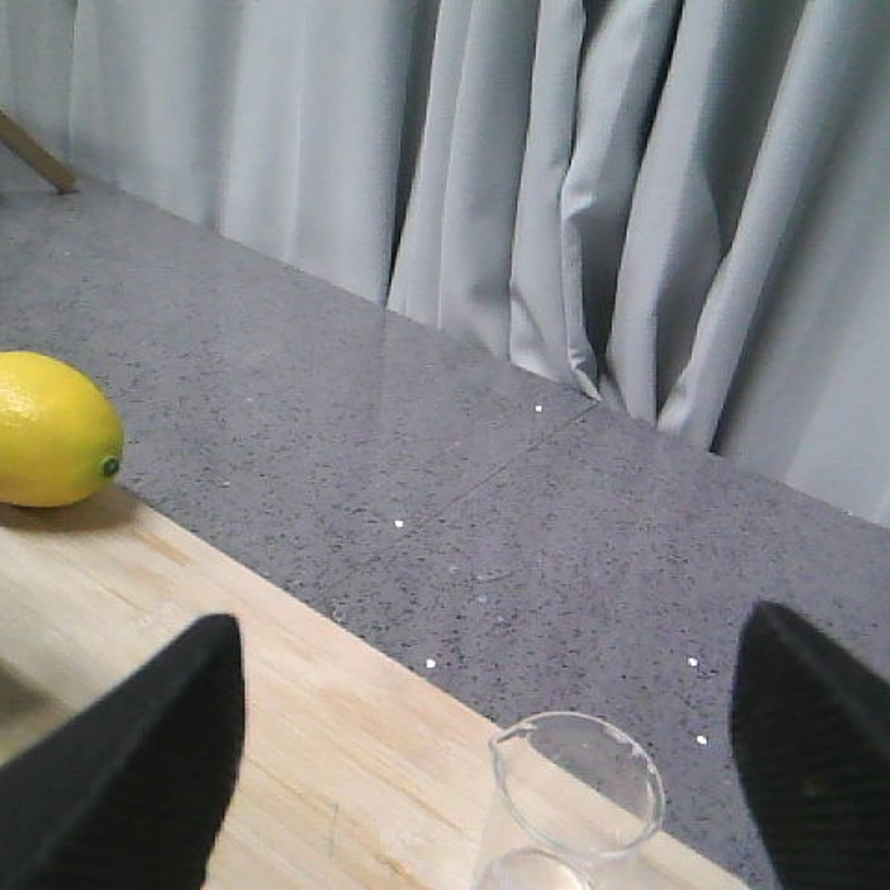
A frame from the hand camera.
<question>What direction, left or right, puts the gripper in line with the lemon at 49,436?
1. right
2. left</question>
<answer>2</answer>
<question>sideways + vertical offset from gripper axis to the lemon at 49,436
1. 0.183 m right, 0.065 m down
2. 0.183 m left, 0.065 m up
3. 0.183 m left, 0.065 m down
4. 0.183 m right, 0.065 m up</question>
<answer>3</answer>
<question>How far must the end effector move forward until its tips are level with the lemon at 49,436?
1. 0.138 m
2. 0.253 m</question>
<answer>2</answer>
